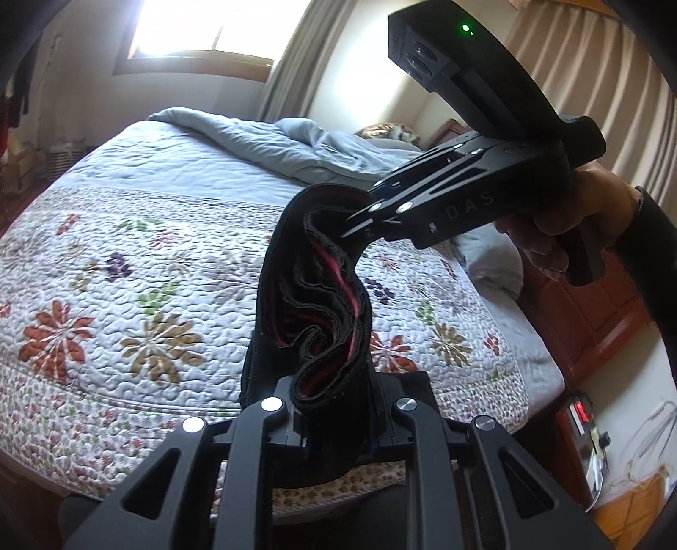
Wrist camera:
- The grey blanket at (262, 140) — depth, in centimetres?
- Estimated at 104.9 centimetres.
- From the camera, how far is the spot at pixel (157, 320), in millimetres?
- Approximately 364 millimetres.
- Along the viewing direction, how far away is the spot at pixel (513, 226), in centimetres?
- Depth: 13.4 centimetres.
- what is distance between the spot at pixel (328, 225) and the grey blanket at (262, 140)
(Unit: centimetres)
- 117.2 centimetres
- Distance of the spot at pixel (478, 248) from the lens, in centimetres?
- Around 86.3 centimetres.
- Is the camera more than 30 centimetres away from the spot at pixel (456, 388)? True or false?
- True.
